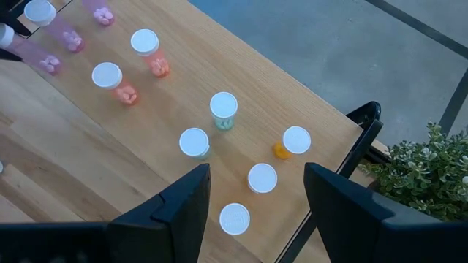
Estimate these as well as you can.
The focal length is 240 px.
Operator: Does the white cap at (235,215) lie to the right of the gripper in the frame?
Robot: nope
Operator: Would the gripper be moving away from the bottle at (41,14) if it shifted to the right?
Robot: yep
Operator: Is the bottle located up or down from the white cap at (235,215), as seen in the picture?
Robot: up
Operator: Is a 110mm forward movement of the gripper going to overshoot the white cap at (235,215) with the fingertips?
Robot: yep
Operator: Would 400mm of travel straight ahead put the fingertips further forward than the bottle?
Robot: yep
